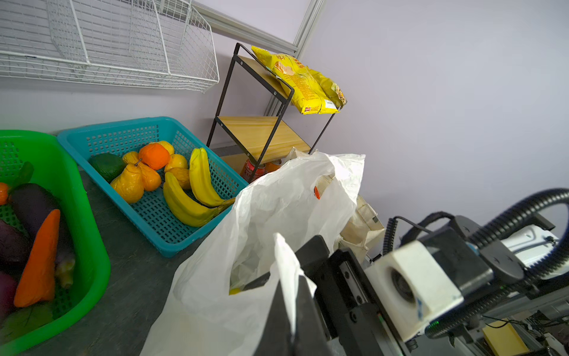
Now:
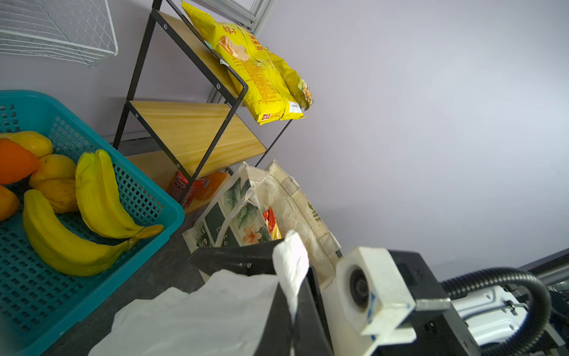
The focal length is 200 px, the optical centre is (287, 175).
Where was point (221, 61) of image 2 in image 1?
[276, 76]
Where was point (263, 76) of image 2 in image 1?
[304, 83]
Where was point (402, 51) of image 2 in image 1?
[426, 47]
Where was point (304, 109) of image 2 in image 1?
[339, 108]
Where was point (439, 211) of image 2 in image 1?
[489, 192]
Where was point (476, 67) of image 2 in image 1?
[505, 46]
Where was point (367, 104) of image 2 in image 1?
[399, 98]
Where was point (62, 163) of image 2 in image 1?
[180, 159]
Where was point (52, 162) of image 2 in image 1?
[175, 158]
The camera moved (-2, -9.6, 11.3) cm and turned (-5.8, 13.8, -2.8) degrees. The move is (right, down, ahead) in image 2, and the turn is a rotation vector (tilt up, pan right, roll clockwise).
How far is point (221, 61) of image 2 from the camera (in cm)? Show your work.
Match in image 1: (276, 76)
Lens distortion: small, but non-square pixels can throw off triangulation
Depth by eye ≈ 28.9 cm
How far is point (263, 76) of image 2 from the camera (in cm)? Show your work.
Match in image 1: (304, 83)
Lens distortion: small, but non-square pixels can throw off triangulation
Depth by eye ≈ 33.6 cm
